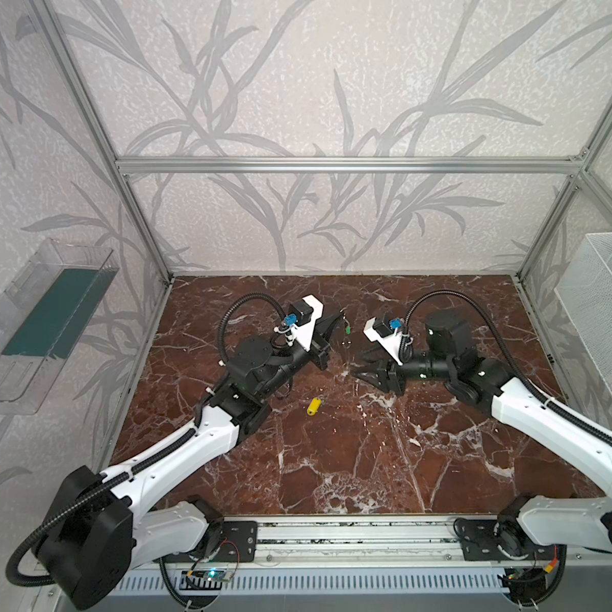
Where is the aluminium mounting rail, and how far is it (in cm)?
(312, 542), 76.9 cm
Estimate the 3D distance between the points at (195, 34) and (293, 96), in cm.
22.5
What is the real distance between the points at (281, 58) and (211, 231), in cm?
52.8
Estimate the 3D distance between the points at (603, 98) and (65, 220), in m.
1.241
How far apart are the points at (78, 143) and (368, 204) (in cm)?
72.5
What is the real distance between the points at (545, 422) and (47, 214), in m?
0.963
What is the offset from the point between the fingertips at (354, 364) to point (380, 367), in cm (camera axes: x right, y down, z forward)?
4.1, -0.7, -7.6
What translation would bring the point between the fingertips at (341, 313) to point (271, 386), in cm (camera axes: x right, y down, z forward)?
-11.9, 12.0, -7.9
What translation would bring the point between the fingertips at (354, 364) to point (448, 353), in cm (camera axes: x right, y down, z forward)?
14.5, -3.8, -12.2
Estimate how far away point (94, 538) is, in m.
0.399
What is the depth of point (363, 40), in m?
0.776
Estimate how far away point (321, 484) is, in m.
0.828
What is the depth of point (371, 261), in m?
1.249
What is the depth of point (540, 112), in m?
0.891
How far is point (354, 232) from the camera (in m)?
1.164
